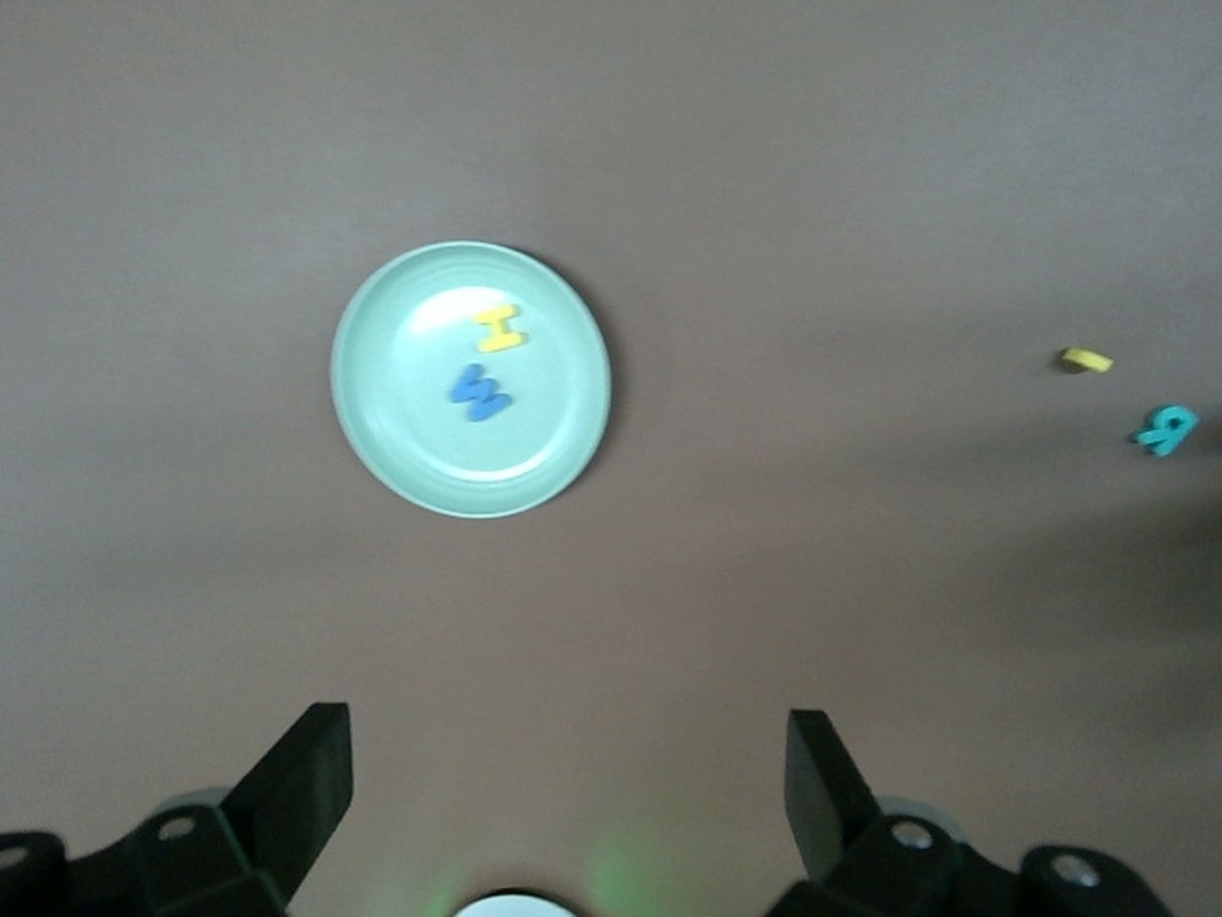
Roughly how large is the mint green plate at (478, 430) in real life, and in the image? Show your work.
True size ≈ 20.2 cm
Opposite edges: (331, 379), (610, 379)
Size in pixels = 610 - 331 = 279 px
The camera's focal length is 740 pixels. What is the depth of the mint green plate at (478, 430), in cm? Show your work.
Depth = focal length · true size / size in pixels = 740 · 20.2 / 279 = 53.6 cm
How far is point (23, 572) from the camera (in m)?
0.62
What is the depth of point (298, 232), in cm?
53.4
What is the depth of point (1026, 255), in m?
0.51
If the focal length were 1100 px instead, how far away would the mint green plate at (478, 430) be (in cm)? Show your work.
Depth = focal length · true size / size in pixels = 1100 · 20.2 / 279 = 79.6 cm
